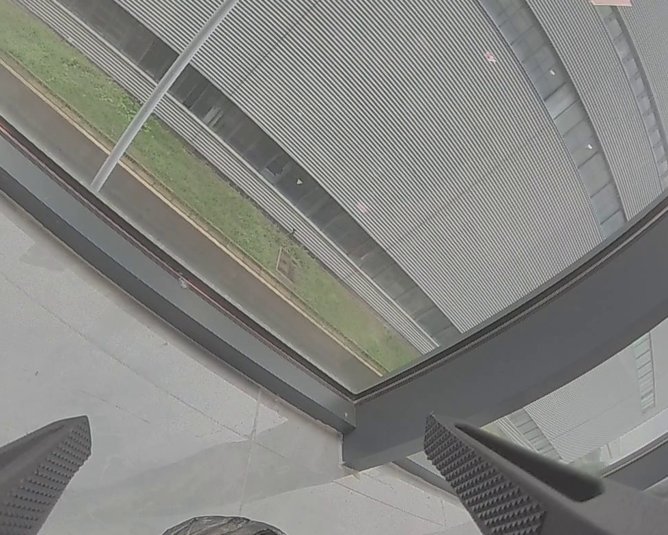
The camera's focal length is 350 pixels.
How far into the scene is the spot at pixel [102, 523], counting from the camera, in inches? 12.8 inches
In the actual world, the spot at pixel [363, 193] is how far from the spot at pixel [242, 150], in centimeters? 19.9 centimeters
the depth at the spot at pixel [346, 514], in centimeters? 68.9 centimeters
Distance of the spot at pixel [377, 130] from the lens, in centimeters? 50.9 centimeters
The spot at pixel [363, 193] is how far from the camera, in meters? 0.565 meters
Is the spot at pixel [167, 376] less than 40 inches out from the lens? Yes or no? yes
